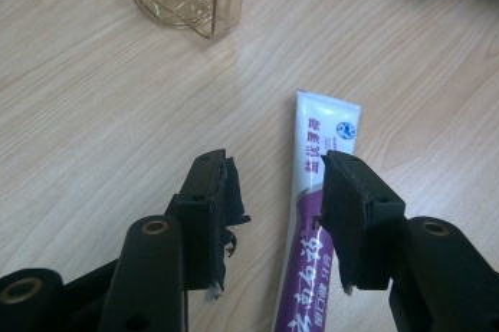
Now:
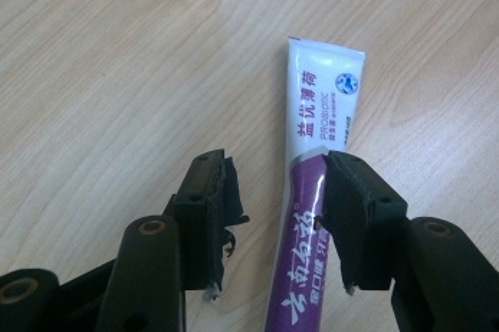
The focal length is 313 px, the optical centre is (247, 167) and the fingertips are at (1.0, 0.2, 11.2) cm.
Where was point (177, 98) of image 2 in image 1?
[196, 134]
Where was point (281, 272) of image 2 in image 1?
[287, 294]
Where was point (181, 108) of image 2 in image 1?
[199, 143]
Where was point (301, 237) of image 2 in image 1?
[307, 262]
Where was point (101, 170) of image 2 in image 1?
[120, 194]
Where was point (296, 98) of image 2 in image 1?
[304, 140]
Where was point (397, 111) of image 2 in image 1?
[387, 157]
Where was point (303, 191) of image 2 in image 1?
[310, 220]
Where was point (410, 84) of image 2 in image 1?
[397, 135]
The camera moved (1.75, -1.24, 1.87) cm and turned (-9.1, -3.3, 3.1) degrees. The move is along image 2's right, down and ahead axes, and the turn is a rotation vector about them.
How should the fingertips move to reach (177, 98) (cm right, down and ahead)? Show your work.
In image 1: (196, 134)
Lens distortion: small
Corrected for the turn = (196, 134) rotated by (9.1, 3.3, -3.1) degrees = (210, 85)
Shift in x = 210 − 177 = 33 px
Pixels from centre = 210 − 247 = -37 px
Depth = (focal length × move right − pixels from centre × move ahead) / shift = (313 × 1.75 − (-37) × 1.87) / 33 = (547.75 − (-69.19)) / 33 = 616.94 / 33 = 18.7 cm
Right of the camera = (x − centre x) × depth / focal length = (177 − 247) × 18.7 / 313 = -4.2 cm
Down from the camera = (y − centre y) × depth / focal length = (98 − 167) × 18.7 / 313 = -4.1 cm
Offset = (right, down, depth) − fingertips = (-4.2, -4.1, 18.7) − (1.0, 0.2, 11.2) = (-5.2, -4.3, 7.5) cm
Between the fingers? no
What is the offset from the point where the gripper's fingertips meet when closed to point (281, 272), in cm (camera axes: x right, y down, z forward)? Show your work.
In image 1: (287, 294)
Lens distortion: small
Corrected for the turn = (287, 294) rotated by (9.1, 3.3, -3.1) degrees = (308, 237)
Shift in y = 237 − 272 = -35 px
Pixels from centre = 237 − 167 = 70 px
Depth = (focal length × move down − pixels from centre × move ahead) / shift = (313 × (-1.24) − 70 × 1.87) / (-35) = (-388.12 − 130.9) / (-35) = -519.02 / (-35) = 14.8 cm
Right of the camera = (x − centre x) × depth / focal length = (281 − 247) × 14.8 / 313 = 1.6 cm
Down from the camera = (y − centre y) × depth / focal length = (272 − 167) × 14.8 / 313 = 5.0 cm
Offset = (right, down, depth) − fingertips = (1.6, 5.0, 14.8) − (1.0, 0.2, 11.2) = (0.6, 4.8, 3.6) cm
Between the fingers? no
